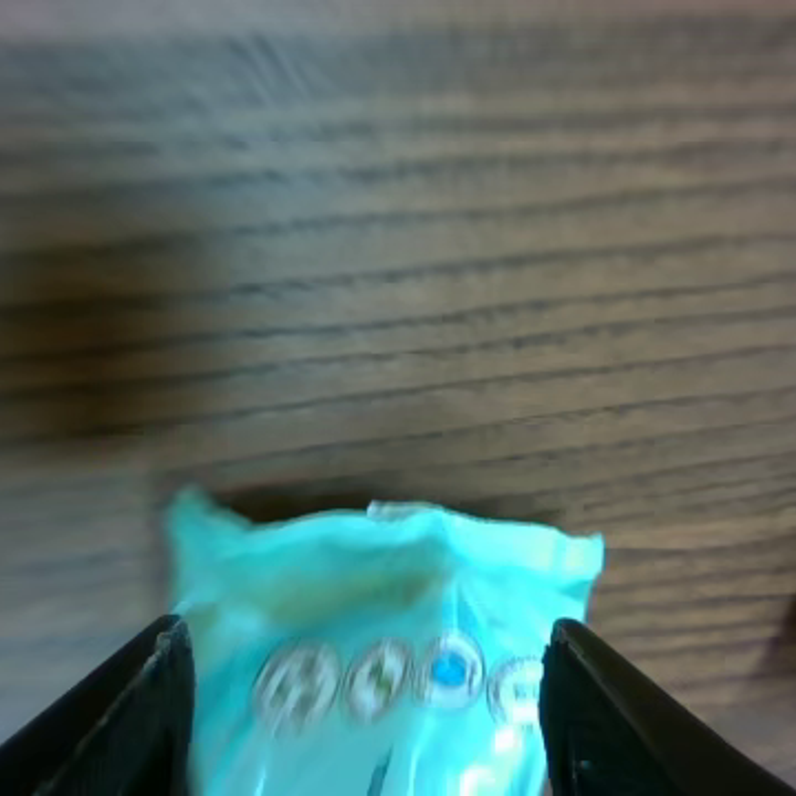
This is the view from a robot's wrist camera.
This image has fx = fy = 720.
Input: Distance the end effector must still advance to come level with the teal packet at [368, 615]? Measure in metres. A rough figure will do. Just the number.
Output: 0.02
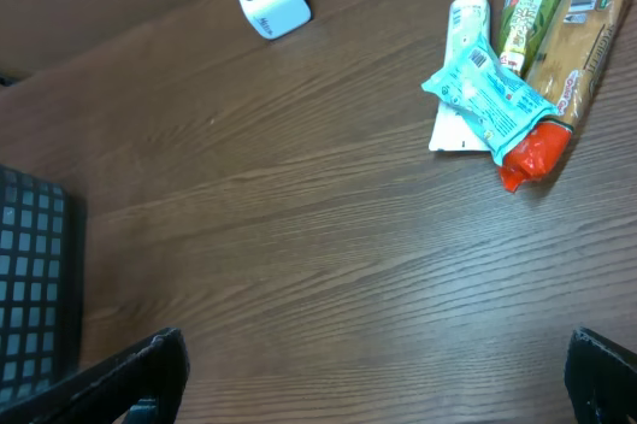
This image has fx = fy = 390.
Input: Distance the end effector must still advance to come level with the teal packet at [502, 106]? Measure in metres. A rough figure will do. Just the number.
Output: 0.33
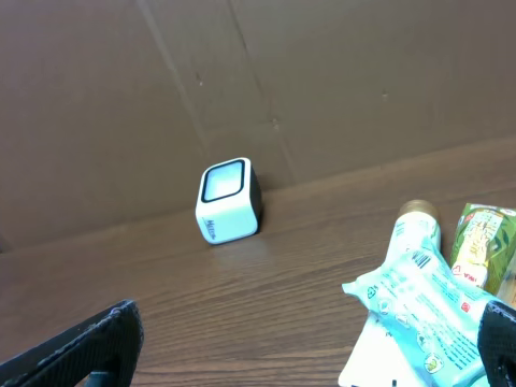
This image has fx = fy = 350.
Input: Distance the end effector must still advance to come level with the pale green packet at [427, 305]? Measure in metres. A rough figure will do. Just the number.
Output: 0.11
